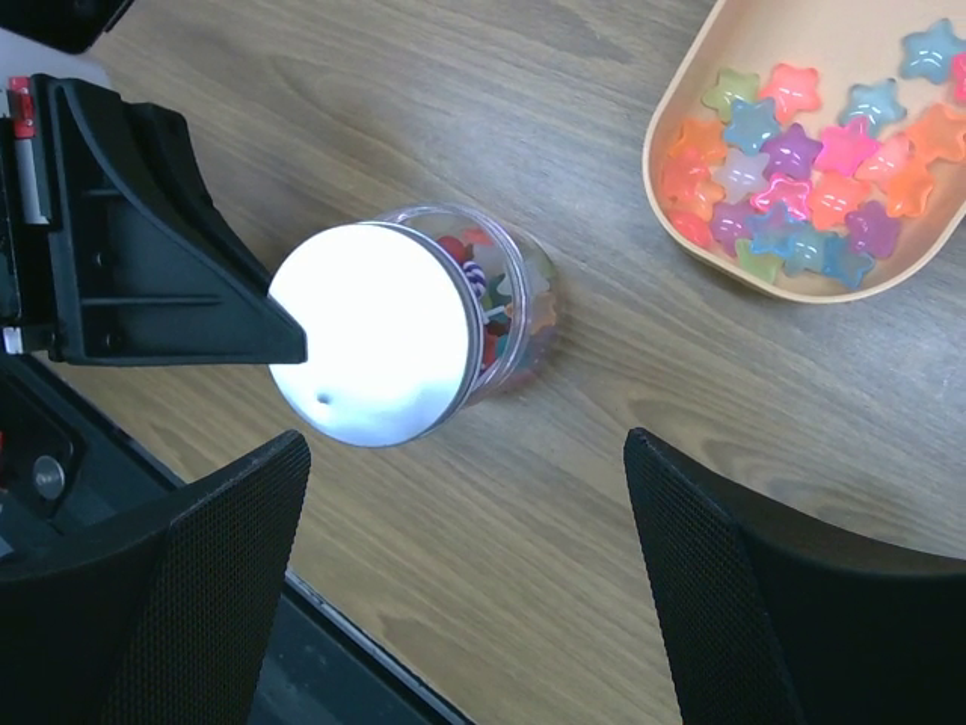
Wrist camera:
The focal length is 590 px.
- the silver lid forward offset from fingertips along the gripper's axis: 7 cm
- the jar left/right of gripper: left
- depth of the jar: 20 cm
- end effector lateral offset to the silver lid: left 3 cm
